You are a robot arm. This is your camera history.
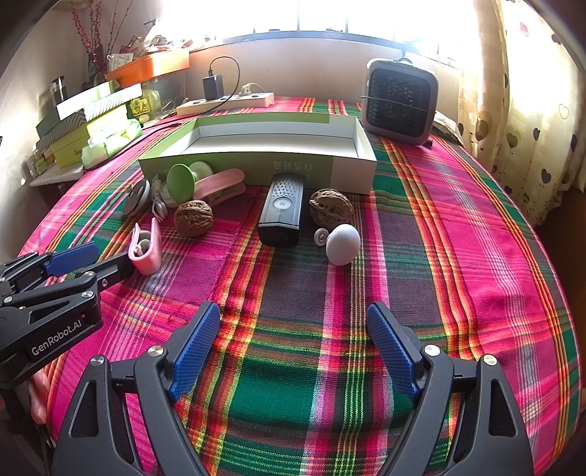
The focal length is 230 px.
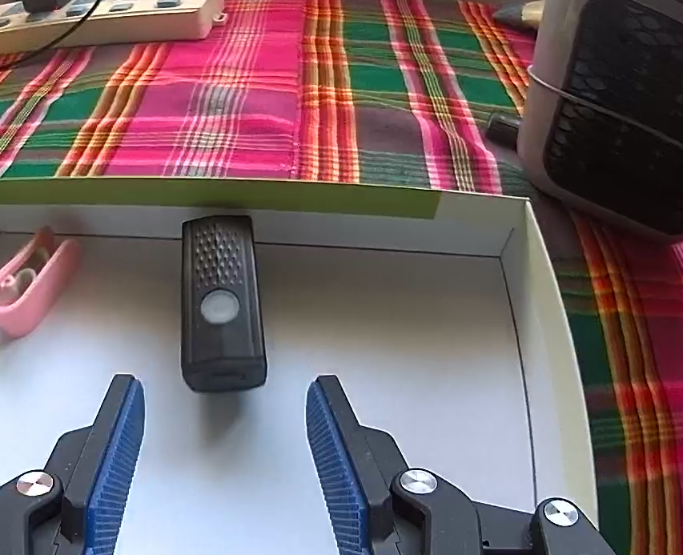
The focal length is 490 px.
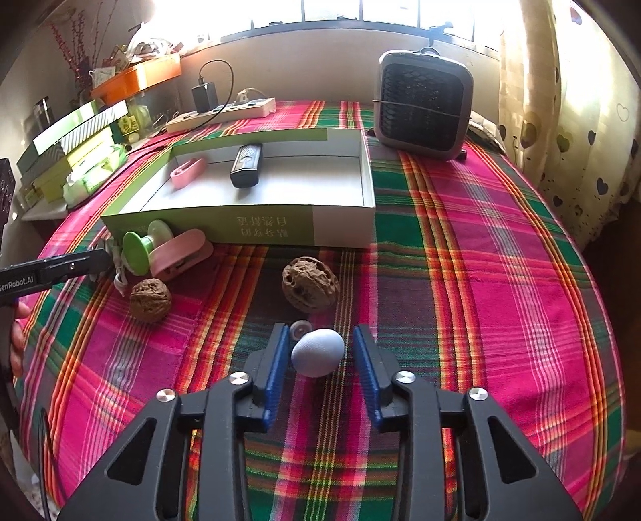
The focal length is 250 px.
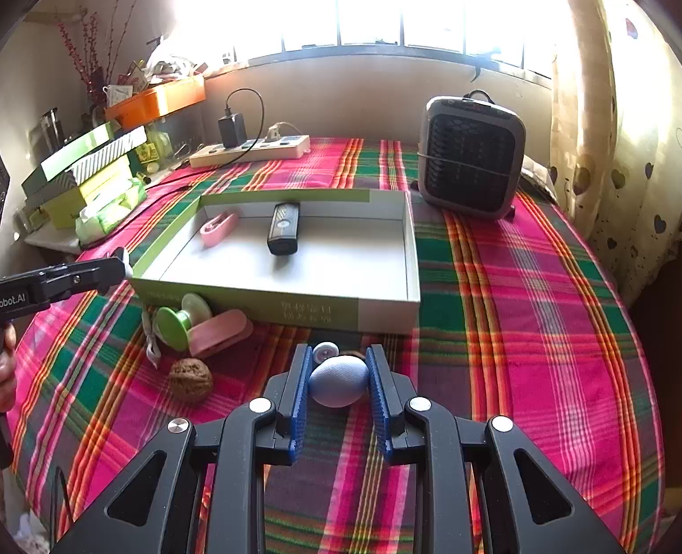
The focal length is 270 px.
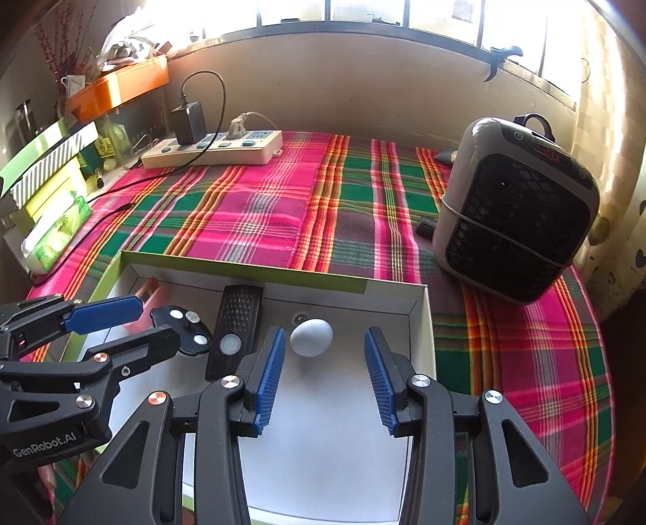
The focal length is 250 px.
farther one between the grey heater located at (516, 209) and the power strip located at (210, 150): power strip
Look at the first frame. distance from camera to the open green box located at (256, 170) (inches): 7
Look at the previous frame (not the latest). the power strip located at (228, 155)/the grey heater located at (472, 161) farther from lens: power strip
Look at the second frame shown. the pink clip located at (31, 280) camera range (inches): 7
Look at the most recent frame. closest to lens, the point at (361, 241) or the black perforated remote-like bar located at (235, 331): black perforated remote-like bar located at (235, 331)
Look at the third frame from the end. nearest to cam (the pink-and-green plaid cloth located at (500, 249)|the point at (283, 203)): point at (283, 203)
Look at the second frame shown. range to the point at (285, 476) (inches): 6
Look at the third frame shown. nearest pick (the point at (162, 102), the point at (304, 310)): point at (304, 310)
